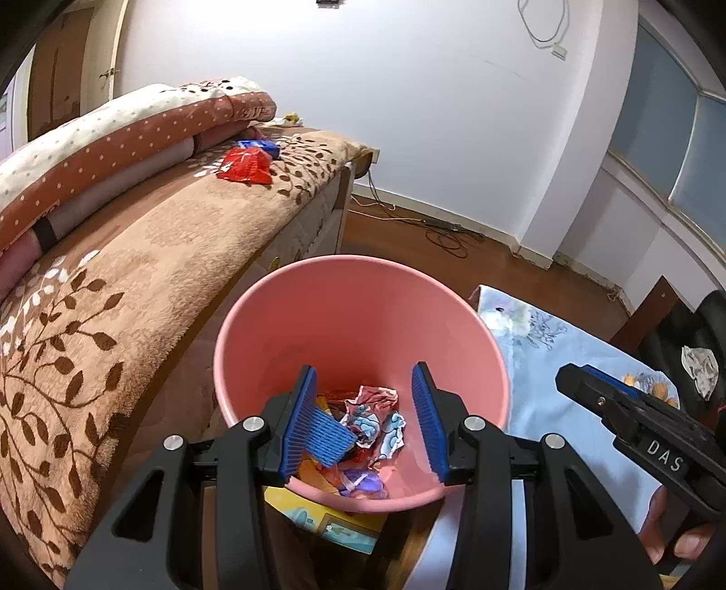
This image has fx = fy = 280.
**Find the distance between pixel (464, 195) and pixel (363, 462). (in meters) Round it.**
1.61 m

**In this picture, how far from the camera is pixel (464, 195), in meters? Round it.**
1.55 m

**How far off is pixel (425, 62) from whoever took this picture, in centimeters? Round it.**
108 cm

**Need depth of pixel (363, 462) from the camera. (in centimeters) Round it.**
33 cm

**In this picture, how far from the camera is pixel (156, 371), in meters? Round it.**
0.18 m

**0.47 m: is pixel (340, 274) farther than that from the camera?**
nope

